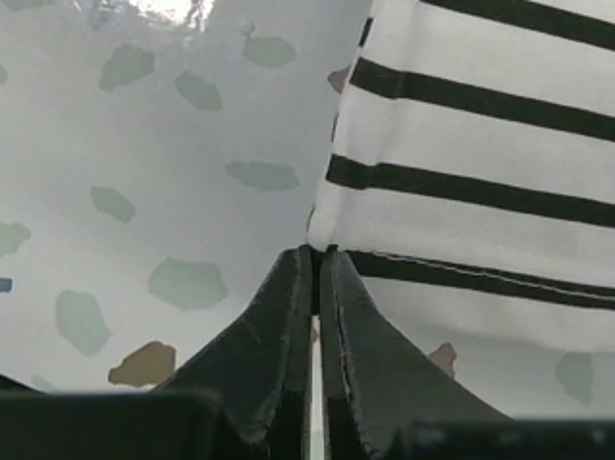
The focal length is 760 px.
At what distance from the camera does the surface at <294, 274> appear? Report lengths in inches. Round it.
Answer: 5 in
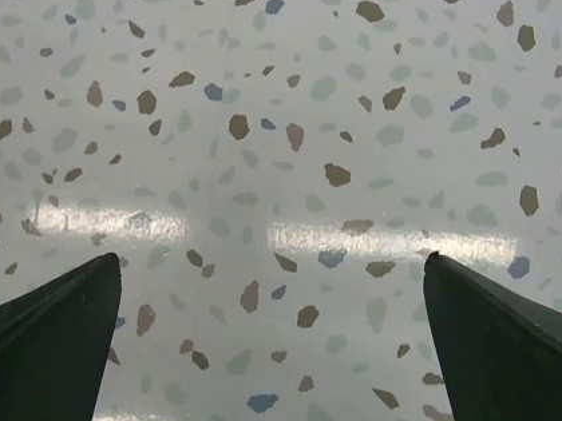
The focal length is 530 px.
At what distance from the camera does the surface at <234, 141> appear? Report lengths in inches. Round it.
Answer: 15 in
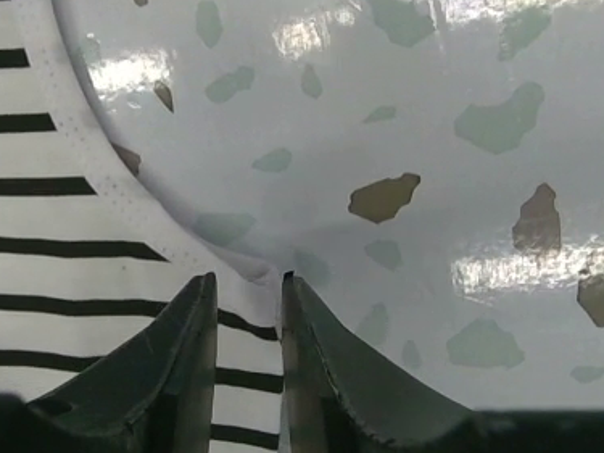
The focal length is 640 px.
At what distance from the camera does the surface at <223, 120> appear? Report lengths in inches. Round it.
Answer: 7 in
